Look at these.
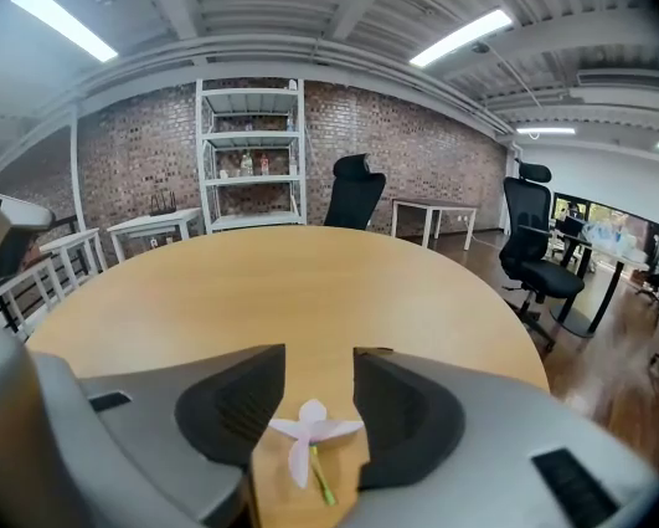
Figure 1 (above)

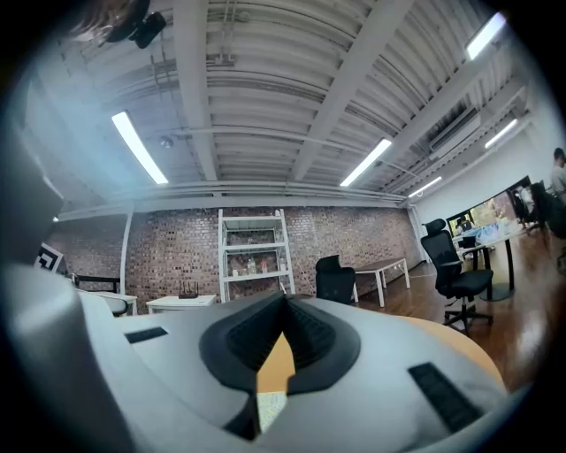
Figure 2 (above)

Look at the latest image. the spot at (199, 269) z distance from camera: 2.03 meters
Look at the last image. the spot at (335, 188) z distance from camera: 2.78 meters
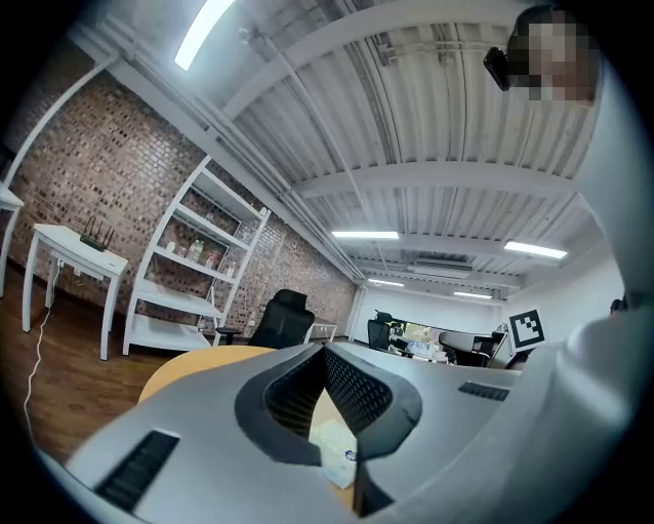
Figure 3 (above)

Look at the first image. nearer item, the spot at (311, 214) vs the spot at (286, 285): the spot at (286, 285)
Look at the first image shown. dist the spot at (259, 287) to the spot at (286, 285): 0.05 meters
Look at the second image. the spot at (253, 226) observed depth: 2.29 meters
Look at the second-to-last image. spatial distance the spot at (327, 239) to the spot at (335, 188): 1.15 meters
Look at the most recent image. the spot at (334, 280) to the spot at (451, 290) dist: 3.96 meters
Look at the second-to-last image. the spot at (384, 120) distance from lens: 1.56 meters
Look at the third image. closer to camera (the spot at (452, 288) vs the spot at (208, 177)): the spot at (208, 177)
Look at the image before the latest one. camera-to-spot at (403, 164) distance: 2.63 meters
